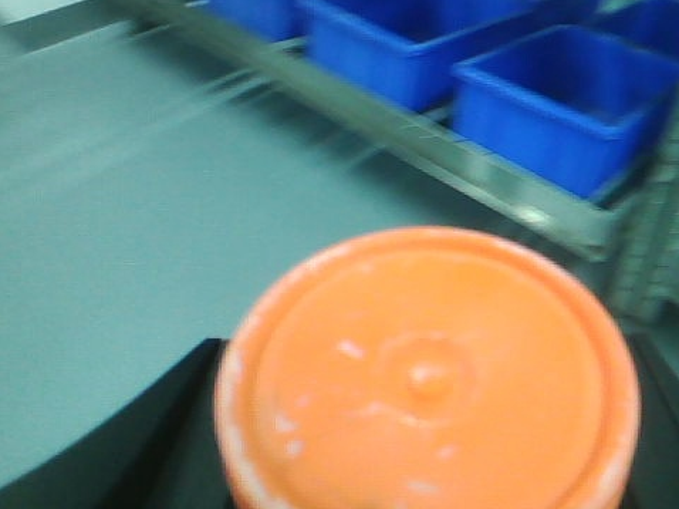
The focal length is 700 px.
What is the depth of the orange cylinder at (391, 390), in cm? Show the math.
Actual size ≈ 5.4 cm
Edges: (215, 390), (638, 390)
Size in pixels = 638 − 215 = 423 px
Distance from the camera = focal length × actual size ÷ size in pixels = 700 × 5.4 ÷ 423 = 8.9 cm
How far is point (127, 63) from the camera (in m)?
2.233
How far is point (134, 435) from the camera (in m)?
0.092
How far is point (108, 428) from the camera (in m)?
0.098
